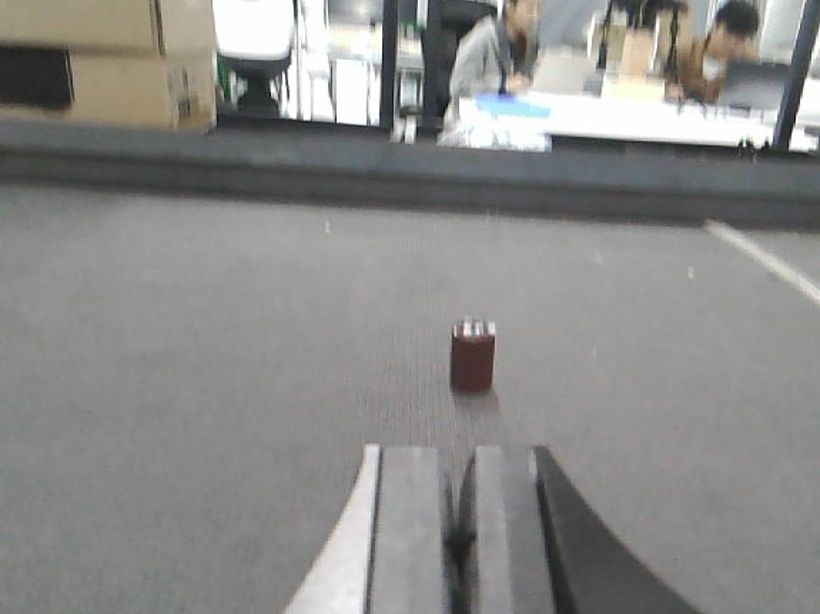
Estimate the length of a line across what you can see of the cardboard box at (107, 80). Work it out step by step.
True size ≈ 8.4 cm
Endpoints: (107, 125), (108, 56)
Size in the image = sqrt((108 - 107)^2 + (125 - 56)^2) = 69 px
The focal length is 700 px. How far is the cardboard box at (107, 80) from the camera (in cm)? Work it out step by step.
Depth = focal length * true size / size in the image = 700 * 8.4 / 69 = 85.2 cm
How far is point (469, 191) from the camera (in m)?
0.912
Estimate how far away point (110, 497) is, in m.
0.358
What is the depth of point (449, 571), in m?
0.090
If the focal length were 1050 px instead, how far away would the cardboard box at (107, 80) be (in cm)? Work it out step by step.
Depth = focal length * true size / size in the image = 1050 * 8.4 / 69 = 127.8 cm
